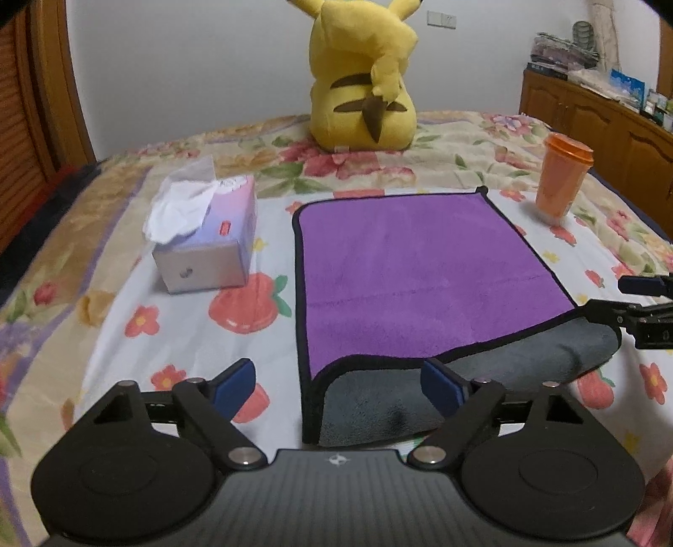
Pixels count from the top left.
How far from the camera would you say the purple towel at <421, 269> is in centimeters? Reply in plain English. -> About 31.4 cm.
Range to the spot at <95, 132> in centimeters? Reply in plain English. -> Close to 117.4 cm.
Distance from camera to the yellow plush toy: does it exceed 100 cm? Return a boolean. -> False
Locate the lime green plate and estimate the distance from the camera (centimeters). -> I don't see the lime green plate anywhere in the frame.
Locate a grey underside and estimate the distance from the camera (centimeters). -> <491, 365>, 21.3 cm
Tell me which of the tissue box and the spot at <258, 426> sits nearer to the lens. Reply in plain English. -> Looks like the spot at <258, 426>.
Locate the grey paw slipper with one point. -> I'd need a view that shows the grey paw slipper, and this one doesn't.
